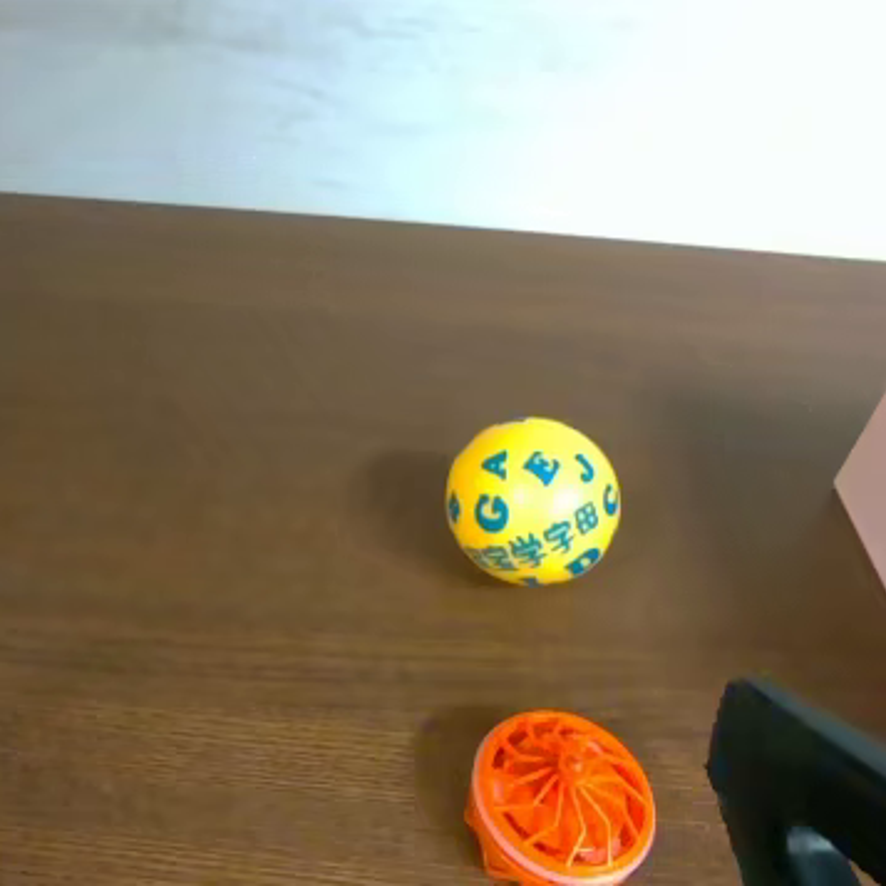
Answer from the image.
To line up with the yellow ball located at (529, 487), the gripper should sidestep right.
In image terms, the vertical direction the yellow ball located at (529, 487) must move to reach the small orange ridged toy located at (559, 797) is down.
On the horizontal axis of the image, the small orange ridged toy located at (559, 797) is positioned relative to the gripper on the right.
